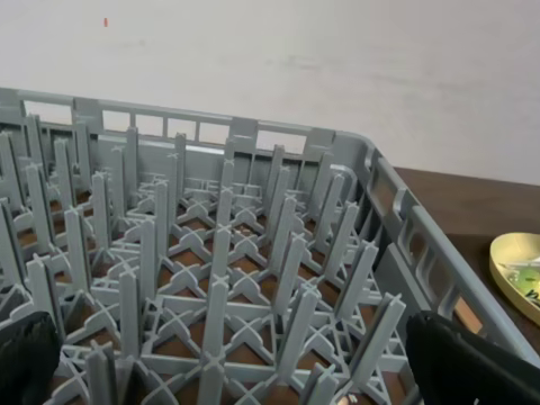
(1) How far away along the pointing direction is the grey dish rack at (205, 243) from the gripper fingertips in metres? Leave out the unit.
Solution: 0.25
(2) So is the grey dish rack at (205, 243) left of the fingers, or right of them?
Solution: left
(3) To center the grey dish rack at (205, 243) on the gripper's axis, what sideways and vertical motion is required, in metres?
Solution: left: 0.02 and down: 0.13
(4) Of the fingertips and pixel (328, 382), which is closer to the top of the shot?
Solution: the fingertips
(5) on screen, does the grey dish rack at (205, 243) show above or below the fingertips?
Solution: above
